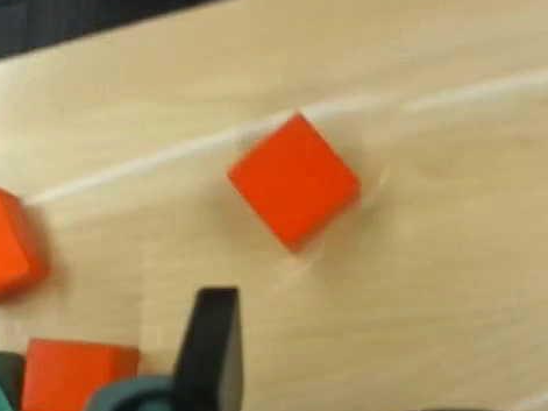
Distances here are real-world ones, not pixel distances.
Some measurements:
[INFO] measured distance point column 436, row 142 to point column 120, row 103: 0.138 m.
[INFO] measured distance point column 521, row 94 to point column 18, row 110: 0.218 m.
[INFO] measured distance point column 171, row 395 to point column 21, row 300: 0.269 m.
